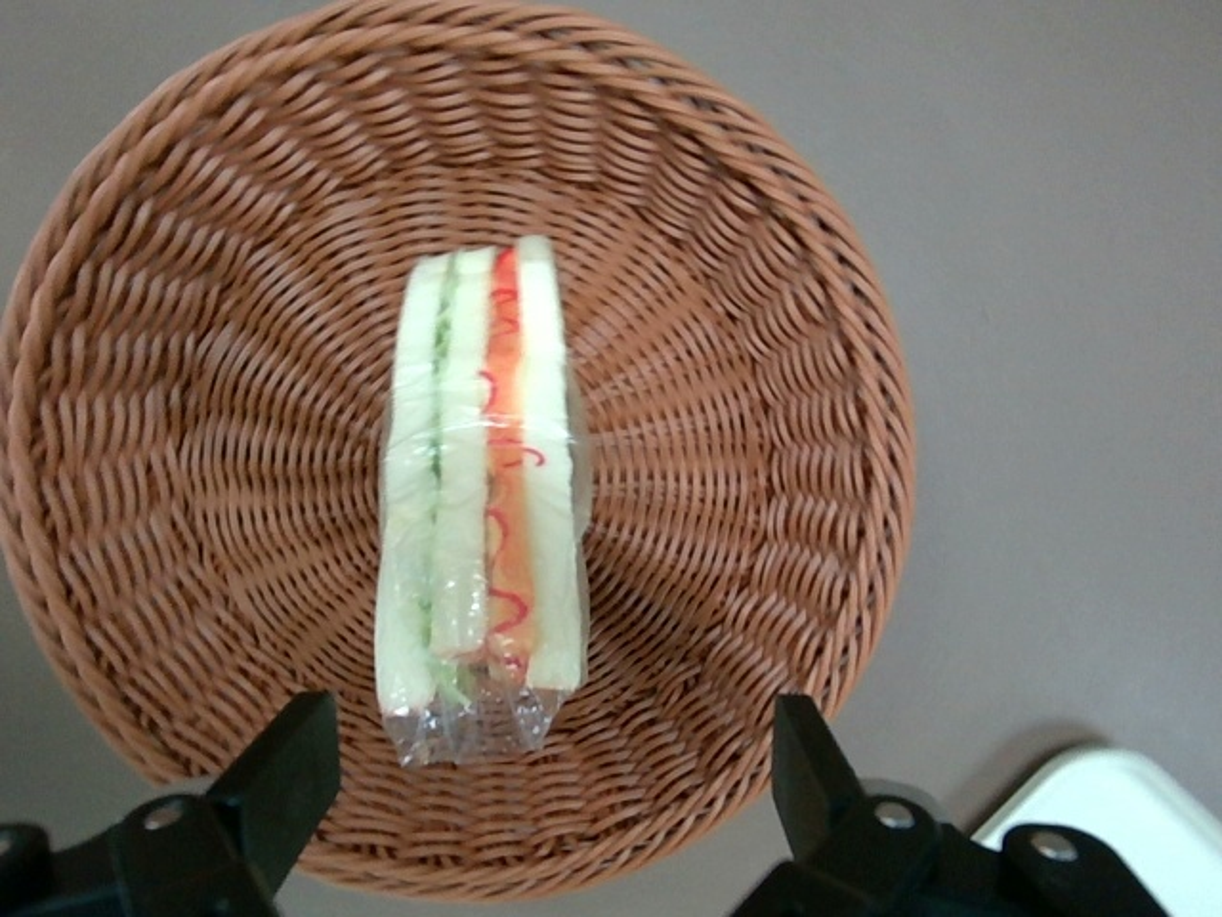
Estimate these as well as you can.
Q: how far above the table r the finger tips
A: 13.5 cm
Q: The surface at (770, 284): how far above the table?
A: 3.8 cm
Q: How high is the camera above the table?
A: 28.9 cm
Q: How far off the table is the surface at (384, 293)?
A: 1.5 cm
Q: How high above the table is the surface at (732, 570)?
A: 1.5 cm
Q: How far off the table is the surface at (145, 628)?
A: 3.5 cm
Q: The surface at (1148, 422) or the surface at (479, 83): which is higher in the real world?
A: the surface at (479, 83)
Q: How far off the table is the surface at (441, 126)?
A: 2.8 cm
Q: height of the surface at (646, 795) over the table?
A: 4.6 cm
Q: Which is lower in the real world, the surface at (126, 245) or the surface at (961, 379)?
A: the surface at (961, 379)
